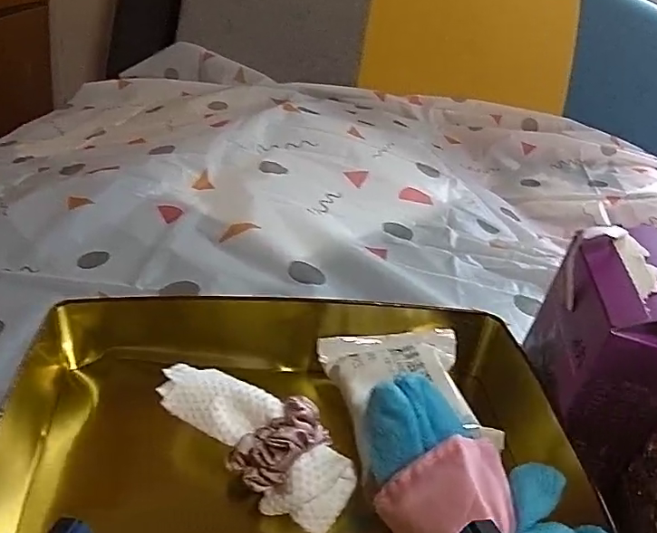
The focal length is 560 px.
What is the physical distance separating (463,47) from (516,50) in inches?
3.79

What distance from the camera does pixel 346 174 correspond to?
590 millimetres

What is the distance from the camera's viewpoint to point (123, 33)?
3.624ft

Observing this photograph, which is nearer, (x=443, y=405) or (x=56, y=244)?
(x=443, y=405)

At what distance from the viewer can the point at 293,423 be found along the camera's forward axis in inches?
9.77

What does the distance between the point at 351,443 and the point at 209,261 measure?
0.198m

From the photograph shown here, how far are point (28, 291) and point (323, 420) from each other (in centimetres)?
25.1

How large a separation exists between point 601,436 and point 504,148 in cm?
67.3

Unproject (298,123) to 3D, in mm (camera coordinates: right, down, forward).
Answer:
(-33, -172, 653)

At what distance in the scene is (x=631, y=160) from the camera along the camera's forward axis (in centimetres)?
79.1

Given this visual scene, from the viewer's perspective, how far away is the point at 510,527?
0.664 feet

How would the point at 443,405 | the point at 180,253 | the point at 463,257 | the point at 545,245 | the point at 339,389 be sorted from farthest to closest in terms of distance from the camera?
the point at 545,245 → the point at 463,257 → the point at 180,253 → the point at 339,389 → the point at 443,405

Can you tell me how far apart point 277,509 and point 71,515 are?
10.3 centimetres

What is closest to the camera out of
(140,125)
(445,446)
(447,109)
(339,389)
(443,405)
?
(445,446)

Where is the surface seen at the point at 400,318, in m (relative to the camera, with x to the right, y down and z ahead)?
(0.044, 0.032, 0.341)

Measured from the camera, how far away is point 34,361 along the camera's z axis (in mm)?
263

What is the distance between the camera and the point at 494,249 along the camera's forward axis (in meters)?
0.534

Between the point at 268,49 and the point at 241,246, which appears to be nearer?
the point at 241,246

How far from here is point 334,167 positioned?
1.950 ft

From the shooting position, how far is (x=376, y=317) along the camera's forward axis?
0.339 meters

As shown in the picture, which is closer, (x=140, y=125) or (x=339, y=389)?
(x=339, y=389)

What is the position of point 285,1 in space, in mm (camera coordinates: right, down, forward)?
(-68, -513, 981)

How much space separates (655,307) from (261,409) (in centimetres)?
20.0
